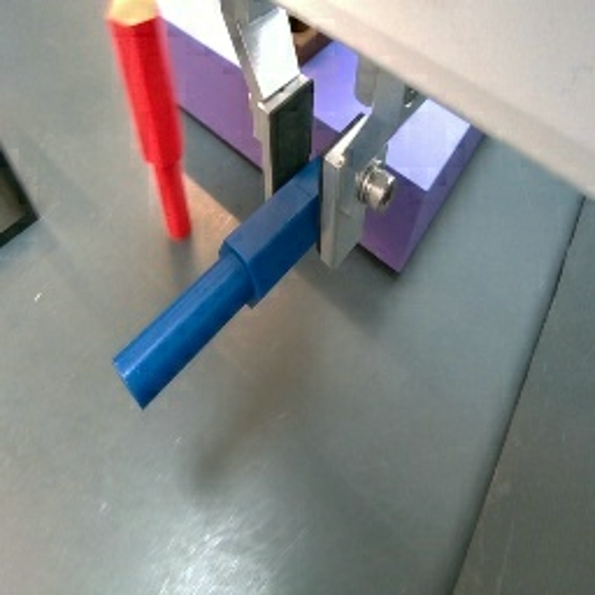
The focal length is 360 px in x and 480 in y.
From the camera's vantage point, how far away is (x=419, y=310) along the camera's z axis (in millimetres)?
212

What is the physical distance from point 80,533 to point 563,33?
19.3 cm

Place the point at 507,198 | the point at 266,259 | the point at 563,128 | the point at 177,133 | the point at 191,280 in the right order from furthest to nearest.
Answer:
the point at 507,198
the point at 191,280
the point at 177,133
the point at 266,259
the point at 563,128

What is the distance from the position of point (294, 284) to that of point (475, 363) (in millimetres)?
106

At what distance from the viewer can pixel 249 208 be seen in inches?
9.54

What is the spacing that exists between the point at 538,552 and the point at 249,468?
116 mm

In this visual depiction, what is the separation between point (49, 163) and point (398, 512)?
0.276 metres

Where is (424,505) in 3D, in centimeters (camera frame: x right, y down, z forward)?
(6.0, 7.1, 16.4)

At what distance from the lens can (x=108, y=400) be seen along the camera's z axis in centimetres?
17.8

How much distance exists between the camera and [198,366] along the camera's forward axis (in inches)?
7.44

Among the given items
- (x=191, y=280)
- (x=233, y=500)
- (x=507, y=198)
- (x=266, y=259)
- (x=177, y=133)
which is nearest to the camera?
(x=266, y=259)

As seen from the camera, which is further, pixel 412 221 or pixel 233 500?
pixel 412 221

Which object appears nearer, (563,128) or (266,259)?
(563,128)

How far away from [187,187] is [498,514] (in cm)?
22.4

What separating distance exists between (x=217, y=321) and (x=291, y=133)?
0.065 m

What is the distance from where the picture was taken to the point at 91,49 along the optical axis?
321 mm

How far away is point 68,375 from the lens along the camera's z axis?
183 mm

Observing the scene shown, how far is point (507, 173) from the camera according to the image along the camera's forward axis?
27.2 centimetres

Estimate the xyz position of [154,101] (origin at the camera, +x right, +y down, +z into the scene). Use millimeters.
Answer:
(-63, -68, 166)

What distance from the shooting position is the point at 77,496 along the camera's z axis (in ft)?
0.519

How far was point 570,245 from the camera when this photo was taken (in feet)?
0.747

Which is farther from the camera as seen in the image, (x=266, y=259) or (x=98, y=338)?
(x=98, y=338)

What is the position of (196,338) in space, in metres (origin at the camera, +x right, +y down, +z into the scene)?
(-0.032, 0.010, 0.122)
